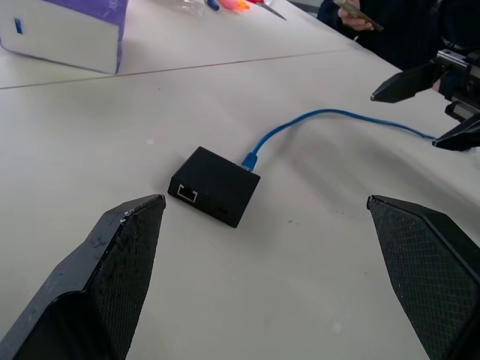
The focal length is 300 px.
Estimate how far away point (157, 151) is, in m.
0.239
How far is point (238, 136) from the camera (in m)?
0.288
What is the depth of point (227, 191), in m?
0.207
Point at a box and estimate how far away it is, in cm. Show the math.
Position in the image: (214, 187)
Edge pixels: (179, 168), (248, 202)
Span in the image = √((248 - 179)² + (202 - 168)²) = 77 px
True span ≈ 5.4 cm
Depth = focal length · true span / span in the image = 300 · 5.4 / 77 = 21.0 cm
